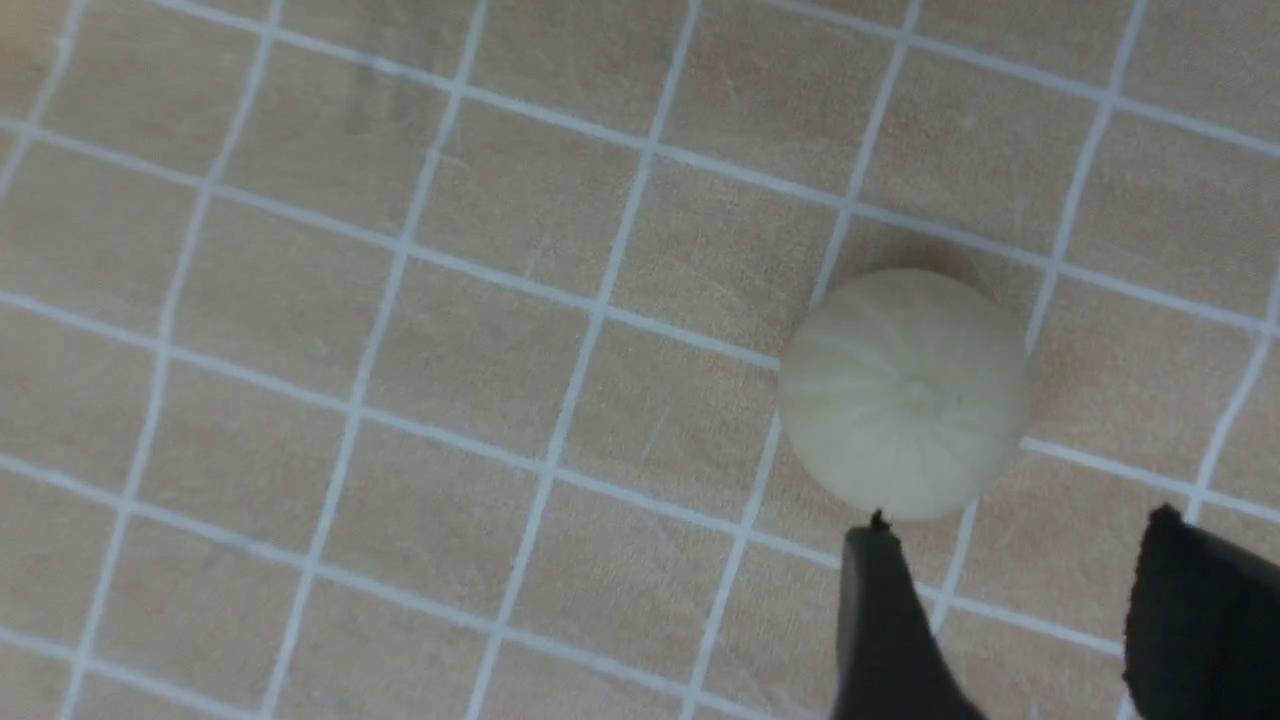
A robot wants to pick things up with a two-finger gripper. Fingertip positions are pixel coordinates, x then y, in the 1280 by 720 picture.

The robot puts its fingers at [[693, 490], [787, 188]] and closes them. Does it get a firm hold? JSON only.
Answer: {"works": false, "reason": "slips"}

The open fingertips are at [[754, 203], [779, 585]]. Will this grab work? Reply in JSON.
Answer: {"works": false, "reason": "slips"}

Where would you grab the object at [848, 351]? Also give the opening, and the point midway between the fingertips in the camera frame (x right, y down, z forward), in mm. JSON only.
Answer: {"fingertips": [[869, 557], [910, 230]], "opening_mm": 74, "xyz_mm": [52, 4, 203]}

